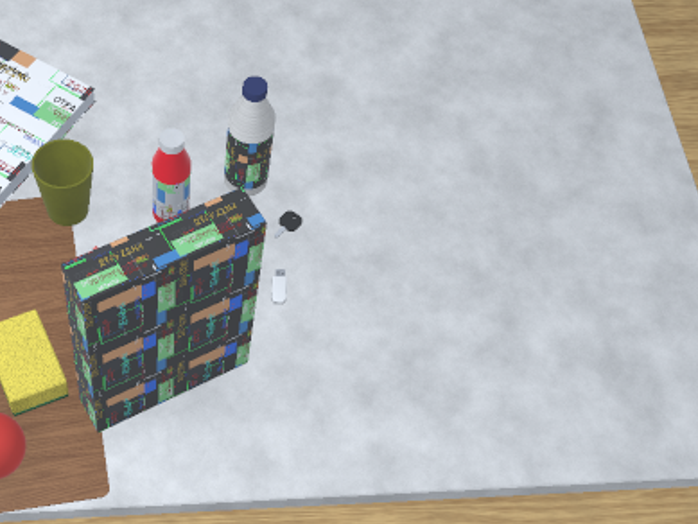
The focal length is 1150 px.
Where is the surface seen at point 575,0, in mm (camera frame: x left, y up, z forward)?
(-333, 389, 1793)

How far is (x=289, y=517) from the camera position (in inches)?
86.66

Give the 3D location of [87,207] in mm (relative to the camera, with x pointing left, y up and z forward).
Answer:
(334, 71, 1443)

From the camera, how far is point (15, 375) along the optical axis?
1282 mm

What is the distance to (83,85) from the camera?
1.548 meters

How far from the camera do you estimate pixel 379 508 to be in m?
2.239

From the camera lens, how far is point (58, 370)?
129.4cm

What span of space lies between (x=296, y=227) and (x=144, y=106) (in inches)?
11.23

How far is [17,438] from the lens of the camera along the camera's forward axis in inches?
48.10

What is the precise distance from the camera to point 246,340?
1.326m

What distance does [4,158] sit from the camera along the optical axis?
4.802ft

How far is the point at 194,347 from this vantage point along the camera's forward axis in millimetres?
1265

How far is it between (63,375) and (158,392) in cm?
11.2

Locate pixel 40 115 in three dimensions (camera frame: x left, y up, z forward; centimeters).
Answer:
(41.2, 19.7, 151.0)
